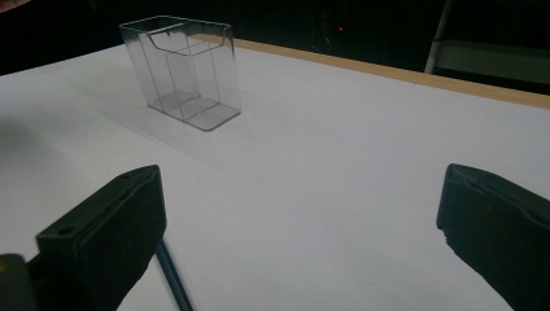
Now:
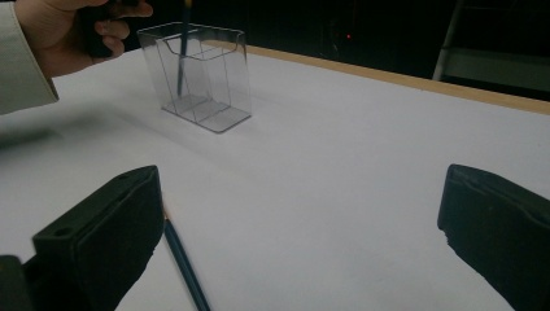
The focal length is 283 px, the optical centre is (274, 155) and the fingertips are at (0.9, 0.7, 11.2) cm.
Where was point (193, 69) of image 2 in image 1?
[179, 65]
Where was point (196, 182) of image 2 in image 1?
[184, 182]
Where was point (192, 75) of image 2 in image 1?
[178, 71]
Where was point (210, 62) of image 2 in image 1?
[197, 58]
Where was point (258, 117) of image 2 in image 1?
[249, 114]
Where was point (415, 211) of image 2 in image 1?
[412, 212]
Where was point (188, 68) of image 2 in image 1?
[174, 63]
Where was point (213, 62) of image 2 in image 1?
[200, 57]
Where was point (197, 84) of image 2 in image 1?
[184, 81]
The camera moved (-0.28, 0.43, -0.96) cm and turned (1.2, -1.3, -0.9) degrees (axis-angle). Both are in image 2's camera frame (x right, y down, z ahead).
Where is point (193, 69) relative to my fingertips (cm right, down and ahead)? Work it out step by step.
Match in image 1: (179, 65)
Lens distortion: small
With the camera's turn undone = (179, 65) rotated by (-1.2, 1.3, 0.9) degrees = (188, 71)
Shift in x = 188 - 193 = -5 px, too small to triangulate
Estimated depth ≈ 29.2 cm
Right of the camera = (x - centre x) × depth / focal length = (193 - 274) × 29.2 / 283 = -8.4 cm
Down from the camera = (y - centre y) × depth / focal length = (69 - 155) × 29.2 / 283 = -8.9 cm
Offset = (right, down, depth) - fingertips = (-8.4, -8.9, 29.2) - (0.9, 0.7, 11.2) = (-9.3, -9.6, 18.0) cm
Is that point where the fingertips would close? no
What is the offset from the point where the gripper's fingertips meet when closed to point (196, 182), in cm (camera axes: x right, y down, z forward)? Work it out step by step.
Match in image 1: (184, 182)
Lens distortion: small
With the camera's turn undone = (184, 182) rotated by (-1.2, 1.3, 0.9) degrees = (190, 186)
Shift in x = 190 - 196 = -6 px, too small to triangulate
Estimated depth ≈ 26.2 cm
Right of the camera = (x - centre x) × depth / focal length = (196 - 274) × 26.2 / 283 = -7.2 cm
Down from the camera = (y - centre y) × depth / focal length = (182 - 155) × 26.2 / 283 = 2.5 cm
Offset = (right, down, depth) - fingertips = (-7.2, 2.5, 26.2) - (0.9, 0.7, 11.2) = (-8.1, 1.8, 15.0) cm
Is that point where the fingertips would close? no
